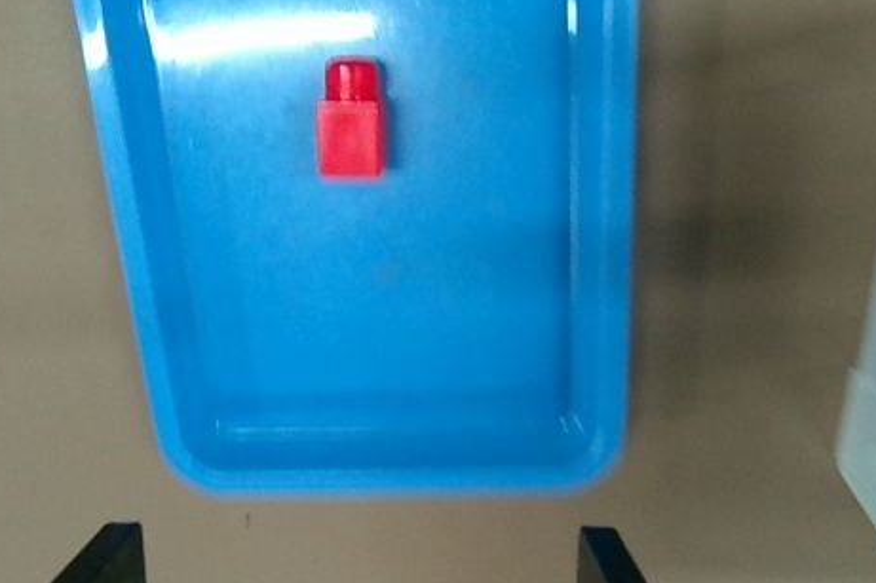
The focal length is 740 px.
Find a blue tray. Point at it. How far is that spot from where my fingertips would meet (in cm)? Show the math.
Where the fingertips would meet: at (360, 569), depth ≈ 16.4 cm
Blue tray: at (407, 331), depth ≈ 41.9 cm
Forward = object depth − fingertip depth = 41.9 − 16.4 = 25.5 cm
Right of the fingertips ≈ 1.1 cm
Down from the fingertips ≈ -3.9 cm
Distance = √(forward² + right² + down²) = √(25.5² + 1.1² + (-3.9)²) = 25.8 cm
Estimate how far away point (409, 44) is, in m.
0.370
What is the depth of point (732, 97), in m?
0.366
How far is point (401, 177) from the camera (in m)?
0.391
